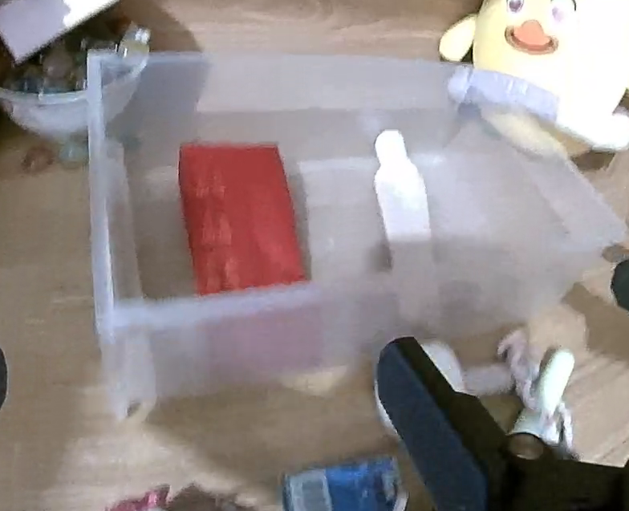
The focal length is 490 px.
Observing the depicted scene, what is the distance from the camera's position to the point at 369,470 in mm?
192

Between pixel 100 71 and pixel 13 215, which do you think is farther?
pixel 13 215

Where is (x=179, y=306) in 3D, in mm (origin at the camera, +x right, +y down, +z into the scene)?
(-39, 15, 141)

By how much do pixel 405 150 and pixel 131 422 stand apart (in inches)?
9.38

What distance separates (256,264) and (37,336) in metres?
0.109

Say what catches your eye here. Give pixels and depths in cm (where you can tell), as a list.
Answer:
- clear plastic bin (113, 252)
- white tube (403, 192): 29.9 cm
- red packet (241, 220): 24.4 cm

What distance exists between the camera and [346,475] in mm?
187

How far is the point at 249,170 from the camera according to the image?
25.9cm

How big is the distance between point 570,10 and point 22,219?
0.404 metres

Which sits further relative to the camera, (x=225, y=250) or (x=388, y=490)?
(x=225, y=250)

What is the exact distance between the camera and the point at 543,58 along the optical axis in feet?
1.077

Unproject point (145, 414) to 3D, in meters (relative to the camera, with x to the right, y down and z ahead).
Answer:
(-0.067, 0.068, 0.189)

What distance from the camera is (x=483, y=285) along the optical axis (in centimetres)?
20.5

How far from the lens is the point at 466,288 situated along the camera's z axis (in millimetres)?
199

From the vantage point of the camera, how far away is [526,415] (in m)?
0.215

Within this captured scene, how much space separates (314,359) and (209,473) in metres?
0.064

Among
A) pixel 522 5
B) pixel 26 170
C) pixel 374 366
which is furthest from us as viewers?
pixel 522 5

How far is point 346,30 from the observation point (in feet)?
1.283
